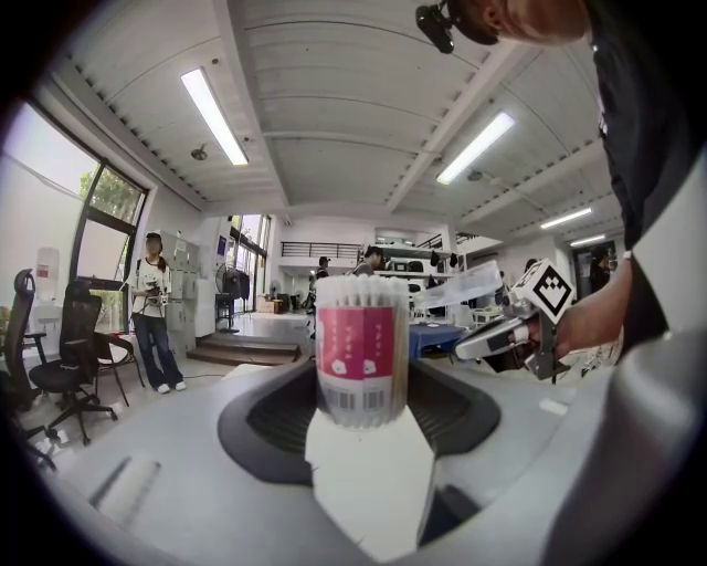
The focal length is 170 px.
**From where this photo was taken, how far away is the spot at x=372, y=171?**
7.3 ft

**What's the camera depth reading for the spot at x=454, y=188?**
7.9 ft

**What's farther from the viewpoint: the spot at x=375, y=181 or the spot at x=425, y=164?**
the spot at x=375, y=181

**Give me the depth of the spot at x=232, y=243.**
14.0 ft

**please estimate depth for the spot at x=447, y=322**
9.3 ft

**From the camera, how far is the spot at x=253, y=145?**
5.1 ft

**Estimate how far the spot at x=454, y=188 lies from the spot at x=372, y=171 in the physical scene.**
4.8 ft

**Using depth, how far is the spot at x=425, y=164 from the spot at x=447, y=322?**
8.6 ft

